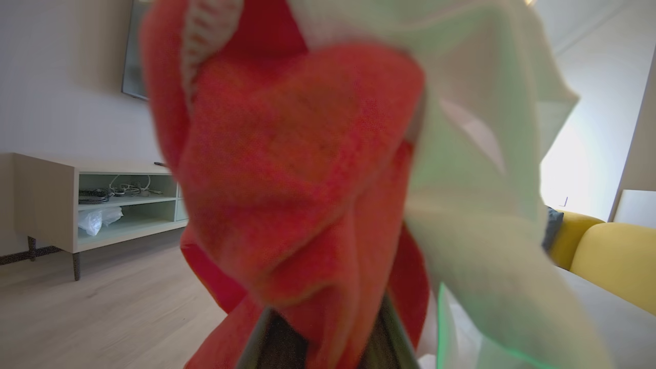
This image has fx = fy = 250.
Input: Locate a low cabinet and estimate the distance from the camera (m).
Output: (77, 205), 0.95 meters
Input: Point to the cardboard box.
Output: cardboard box not found
